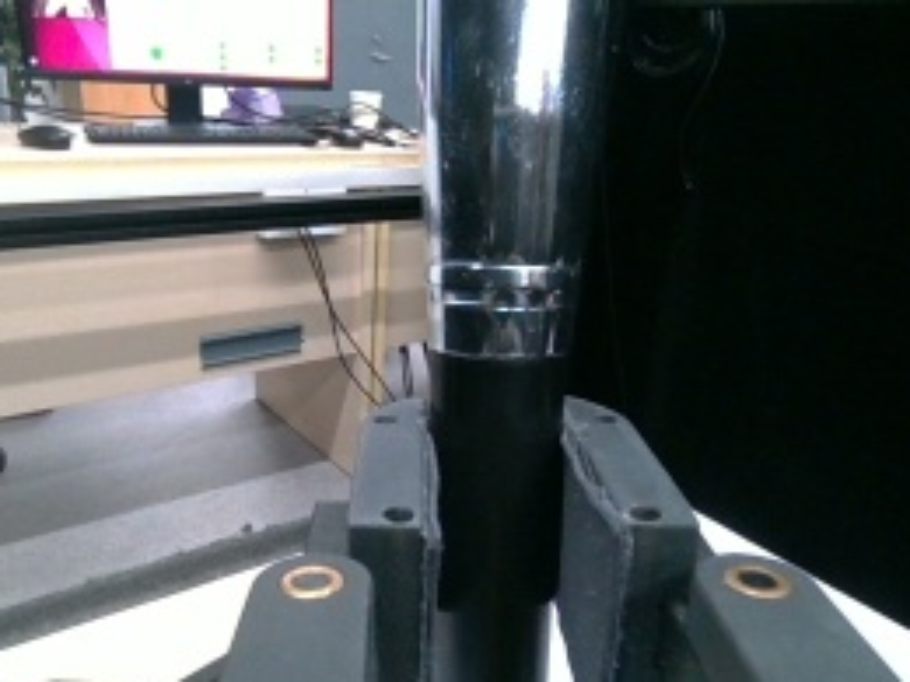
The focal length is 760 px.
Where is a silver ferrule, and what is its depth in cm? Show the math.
Position in the image: (516, 50)
Opposite edges: (425, 178), (593, 178)
Size in pixels = 593 - 425 = 168 px
Real size ≈ 1.9 cm
Distance from the camera = focal length · real size / size in pixels = 760 · 1.9 / 168 = 8.6 cm
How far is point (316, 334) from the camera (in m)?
1.560
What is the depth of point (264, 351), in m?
1.511
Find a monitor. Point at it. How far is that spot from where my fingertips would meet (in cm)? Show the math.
Where the fingertips would meet: pixel (476, 469), depth ≈ 11.4 cm
Monitor: pixel (183, 43), depth ≈ 149.4 cm
Forward = object depth - fingertip depth = 149.4 - 11.4 = 138.0 cm
Right of the fingertips ≈ -46.0 cm
Down from the fingertips ≈ -75.1 cm
Distance = √(forward² + right² + down²) = √(138.0² + (-46.0)² + (-75.1)²) = 163.7 cm
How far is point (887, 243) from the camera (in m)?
1.093
